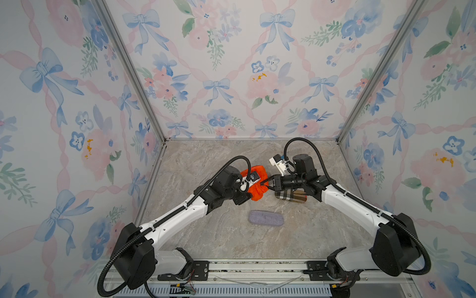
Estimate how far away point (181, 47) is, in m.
0.847
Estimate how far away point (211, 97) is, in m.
1.043
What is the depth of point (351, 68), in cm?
91.6
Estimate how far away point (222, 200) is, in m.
0.600
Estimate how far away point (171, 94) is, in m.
1.023
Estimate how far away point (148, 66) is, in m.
0.903
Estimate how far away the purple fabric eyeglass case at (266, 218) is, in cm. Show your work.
Actual size ≈ 17.1 cm
Opposite edges: (248, 216), (284, 220)
Size in the image = √((284 - 248)² + (220 - 216)²) = 36 px
Focal length ≈ 190 px
Depth = focal length · actual size / size in the image = 190 · 17.1 / 36 = 90.3 cm
